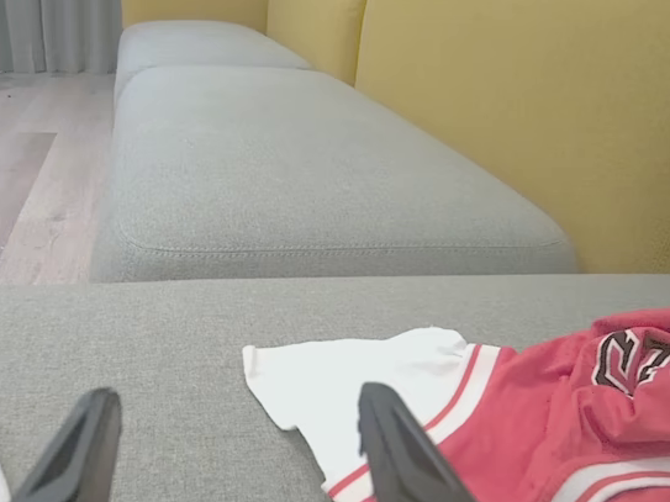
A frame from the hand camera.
I need to know if point (391, 190) is closer than 0.53 m to the camera. -> No
I'm wondering how far point (391, 190) is from point (200, 12). Tell me briefly. -> The distance from point (200, 12) to point (391, 190) is 2.309 m.
Could you figure out which of point (200, 12) and point (422, 206) is farther away? Tell me briefly. -> In this photo, of point (200, 12) and point (422, 206), the more distant one is point (200, 12).
distance camera point (580, 394)
Tell me briefly. -> Looking through the camera, point (580, 394) is about 0.295 m away.
please estimate depth for point (316, 37)
Tell me briefly. -> Point (316, 37) is at a depth of 1.969 m.
Nearer to camera: point (307, 491), or point (336, 105)? Tell me briefly. -> Depth-wise, of point (307, 491) and point (336, 105), the nearer is point (307, 491).
I want to know how far point (580, 394) is from point (316, 37). Tell me briefly. -> The distance from point (580, 394) to point (316, 37) is 1.826 m.
